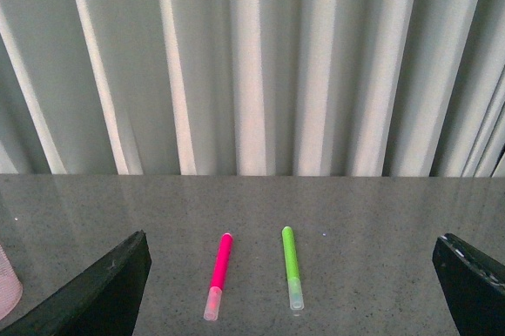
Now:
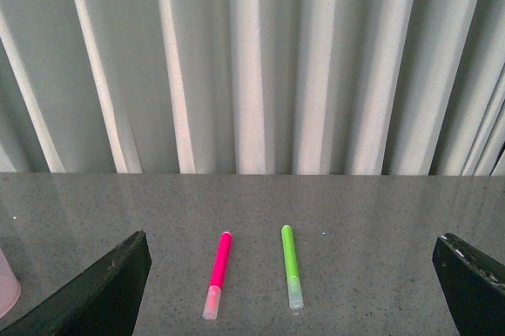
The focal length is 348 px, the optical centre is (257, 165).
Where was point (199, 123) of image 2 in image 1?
[200, 124]
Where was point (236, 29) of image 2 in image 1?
[237, 31]
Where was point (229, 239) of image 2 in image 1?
[230, 241]
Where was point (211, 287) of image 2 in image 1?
[211, 288]
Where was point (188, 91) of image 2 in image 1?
[189, 93]
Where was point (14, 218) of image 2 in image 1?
[15, 219]
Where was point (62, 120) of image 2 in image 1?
[63, 122]
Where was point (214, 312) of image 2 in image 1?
[215, 313]
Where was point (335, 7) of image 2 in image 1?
[336, 9]
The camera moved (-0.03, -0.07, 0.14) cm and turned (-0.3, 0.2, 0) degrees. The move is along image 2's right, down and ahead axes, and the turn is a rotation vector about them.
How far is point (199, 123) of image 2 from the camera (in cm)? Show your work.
Same point in image 1: (200, 124)
Lens distortion: small
Without the rotation = (200, 124) rotated by (0.3, -0.2, 0) degrees = (199, 122)
Disparity in y = 122 − 123 = -1 px, too small to triangulate
Estimated depth ≈ 63.2 cm
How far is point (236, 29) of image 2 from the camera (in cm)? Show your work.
Same point in image 1: (237, 31)
Lens distortion: small
Without the rotation = (237, 31) rotated by (0.3, -0.2, 0) degrees = (236, 29)
Disparity in x = 236 − 236 = 0 px, too small to triangulate
Estimated depth ≈ 54.3 cm
